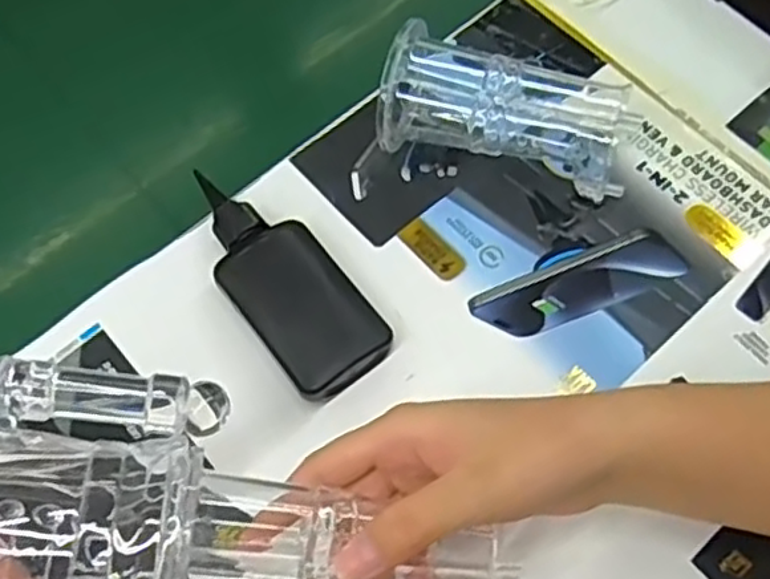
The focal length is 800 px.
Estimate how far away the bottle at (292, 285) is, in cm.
42.5
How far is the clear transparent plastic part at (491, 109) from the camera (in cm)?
43.9
